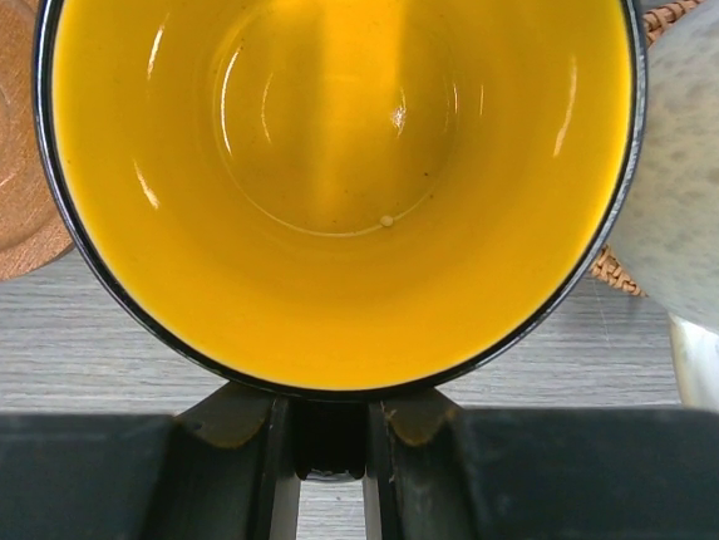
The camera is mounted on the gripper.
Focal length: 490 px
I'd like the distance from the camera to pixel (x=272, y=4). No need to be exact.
Roughly 13 centimeters
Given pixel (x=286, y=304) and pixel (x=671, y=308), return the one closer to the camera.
Pixel (x=286, y=304)
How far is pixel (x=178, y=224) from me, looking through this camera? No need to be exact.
Roughly 10 centimeters
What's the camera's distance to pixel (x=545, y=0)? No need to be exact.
Roughly 8 centimeters
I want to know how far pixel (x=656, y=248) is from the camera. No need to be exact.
Roughly 12 centimeters
